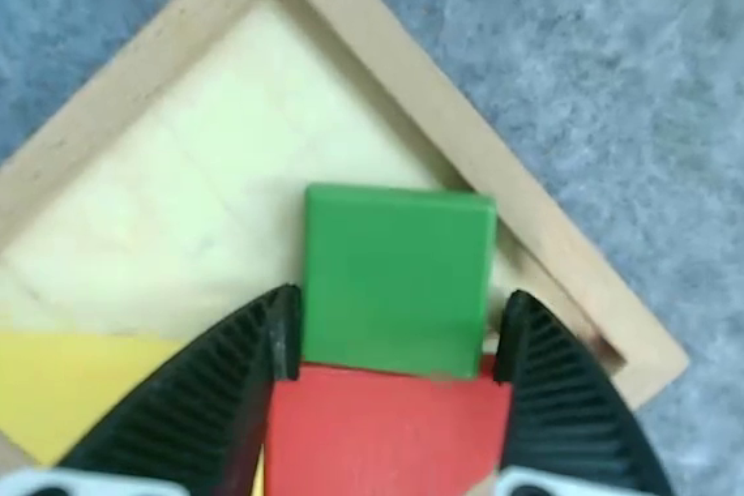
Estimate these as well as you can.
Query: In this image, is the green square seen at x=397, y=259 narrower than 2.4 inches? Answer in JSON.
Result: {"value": true}
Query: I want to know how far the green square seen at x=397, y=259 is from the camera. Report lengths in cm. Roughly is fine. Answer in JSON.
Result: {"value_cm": 11}
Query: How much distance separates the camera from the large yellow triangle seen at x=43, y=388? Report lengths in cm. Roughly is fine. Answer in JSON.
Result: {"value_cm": 12}
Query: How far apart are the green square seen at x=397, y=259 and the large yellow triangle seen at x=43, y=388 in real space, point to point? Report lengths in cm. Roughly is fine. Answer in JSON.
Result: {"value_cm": 8}
